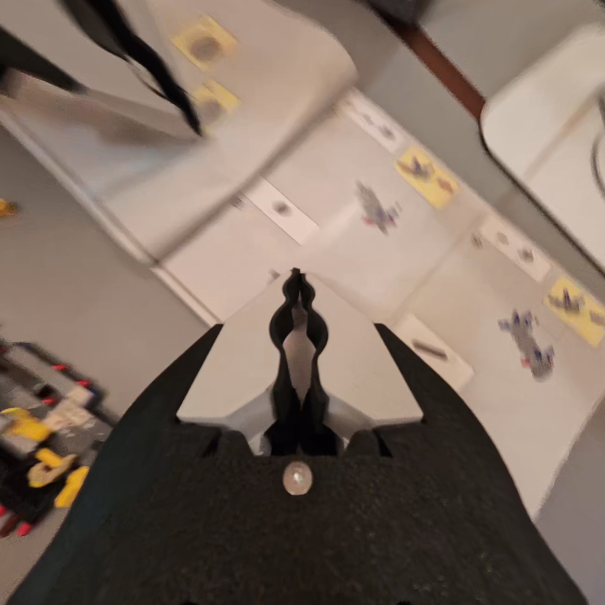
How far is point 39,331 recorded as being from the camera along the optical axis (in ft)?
0.49

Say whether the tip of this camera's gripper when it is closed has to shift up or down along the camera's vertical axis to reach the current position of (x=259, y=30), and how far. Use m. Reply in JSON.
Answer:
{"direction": "up", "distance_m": 0.177}

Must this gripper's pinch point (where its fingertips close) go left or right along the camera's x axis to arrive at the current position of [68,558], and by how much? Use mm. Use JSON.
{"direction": "left", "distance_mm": 39}

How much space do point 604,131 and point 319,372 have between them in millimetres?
297

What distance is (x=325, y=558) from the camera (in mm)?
40

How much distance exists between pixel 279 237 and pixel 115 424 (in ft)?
0.48

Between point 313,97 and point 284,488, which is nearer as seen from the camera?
point 284,488

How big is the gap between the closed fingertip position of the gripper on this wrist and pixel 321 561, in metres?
0.13

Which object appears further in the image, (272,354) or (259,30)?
(259,30)

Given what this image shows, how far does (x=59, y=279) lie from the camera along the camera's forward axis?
0.15 meters

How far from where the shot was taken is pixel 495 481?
0.171 ft

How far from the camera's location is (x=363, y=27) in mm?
199

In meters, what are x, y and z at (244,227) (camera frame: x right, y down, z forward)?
(-0.038, -0.049, 0.164)

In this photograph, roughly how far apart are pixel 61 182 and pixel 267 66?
155 mm

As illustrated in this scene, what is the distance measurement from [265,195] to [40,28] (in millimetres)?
109

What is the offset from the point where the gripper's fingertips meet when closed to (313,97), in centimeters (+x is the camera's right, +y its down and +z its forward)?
(0.8, -12.3, 1.9)

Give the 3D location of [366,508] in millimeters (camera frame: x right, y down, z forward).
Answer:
(11, 37, 45)

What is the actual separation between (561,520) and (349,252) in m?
0.21

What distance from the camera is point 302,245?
16.6cm

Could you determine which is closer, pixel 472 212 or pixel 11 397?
pixel 11 397

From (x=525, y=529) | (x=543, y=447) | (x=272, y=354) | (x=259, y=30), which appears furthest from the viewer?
(x=259, y=30)

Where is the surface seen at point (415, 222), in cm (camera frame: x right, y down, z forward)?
(7.8, -5.5, 17.5)

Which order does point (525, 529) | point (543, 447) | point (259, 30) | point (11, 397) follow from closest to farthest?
1. point (525, 529)
2. point (11, 397)
3. point (543, 447)
4. point (259, 30)

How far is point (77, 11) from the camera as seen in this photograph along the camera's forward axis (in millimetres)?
121

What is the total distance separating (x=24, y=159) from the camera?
0.16 metres

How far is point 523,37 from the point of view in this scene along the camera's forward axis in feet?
0.69

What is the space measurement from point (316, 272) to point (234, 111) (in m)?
0.12
